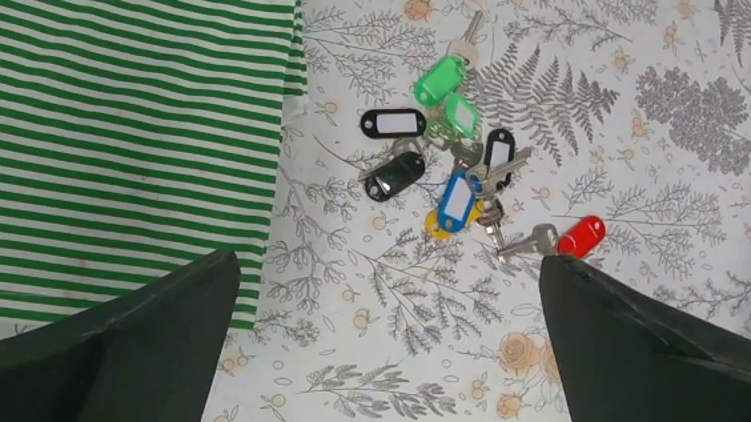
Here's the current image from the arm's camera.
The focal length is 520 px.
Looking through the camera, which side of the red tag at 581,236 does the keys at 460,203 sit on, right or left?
left
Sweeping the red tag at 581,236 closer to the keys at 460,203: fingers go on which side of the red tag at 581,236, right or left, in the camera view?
right
